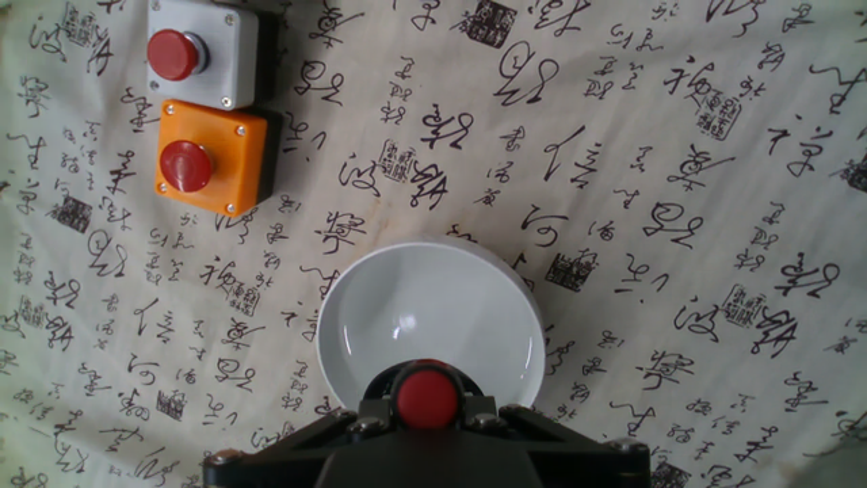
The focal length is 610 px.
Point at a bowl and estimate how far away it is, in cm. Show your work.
Position in the image: (434, 319)
Edges: (317, 324), (539, 320)
Size in pixels = sqrt((539 - 317)^2 + (324 - 320)^2) = 222 px
True size ≈ 17.7 cm
Depth = focal length * true size / size in pixels = 610 * 17.7 / 222 = 48.6 cm
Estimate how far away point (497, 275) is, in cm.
49.7
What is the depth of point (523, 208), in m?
0.508
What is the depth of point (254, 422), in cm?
63.4
